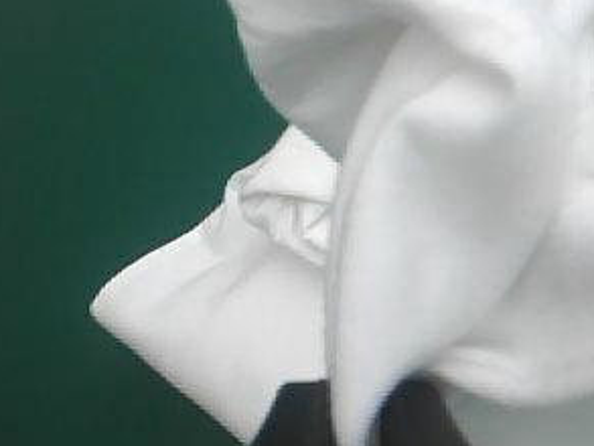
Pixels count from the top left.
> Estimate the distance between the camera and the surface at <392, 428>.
10.5 centimeters.
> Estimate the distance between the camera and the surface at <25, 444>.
46.9 centimeters.
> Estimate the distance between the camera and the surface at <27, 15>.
60.5 centimeters.
